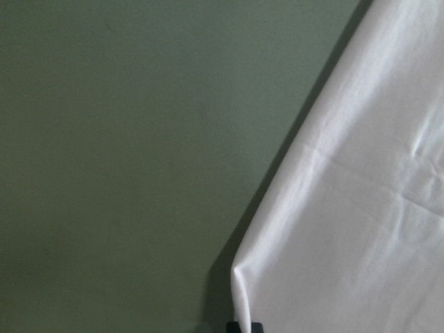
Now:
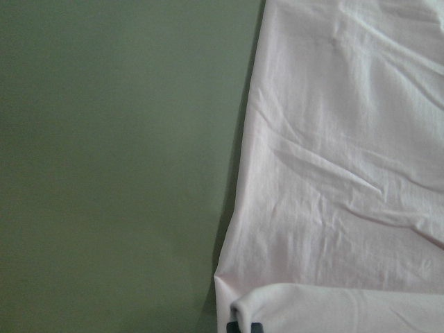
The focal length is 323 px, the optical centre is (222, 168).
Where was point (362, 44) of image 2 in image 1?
out of view
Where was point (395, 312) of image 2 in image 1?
out of view
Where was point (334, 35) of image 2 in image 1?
out of view
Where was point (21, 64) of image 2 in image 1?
out of view
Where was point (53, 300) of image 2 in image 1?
out of view
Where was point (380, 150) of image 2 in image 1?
out of view
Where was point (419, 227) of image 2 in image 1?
out of view
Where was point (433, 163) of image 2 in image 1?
out of view
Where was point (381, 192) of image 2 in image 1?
out of view
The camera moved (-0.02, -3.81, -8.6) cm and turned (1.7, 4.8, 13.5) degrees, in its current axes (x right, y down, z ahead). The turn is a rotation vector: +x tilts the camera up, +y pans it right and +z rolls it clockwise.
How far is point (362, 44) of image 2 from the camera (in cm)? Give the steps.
Same point in image 1: out of view, so can't triangulate
Depth by eye ~ 26.7 cm
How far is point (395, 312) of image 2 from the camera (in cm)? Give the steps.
Same point in image 1: out of view, so can't triangulate
Depth by eye ~ 24.6 cm
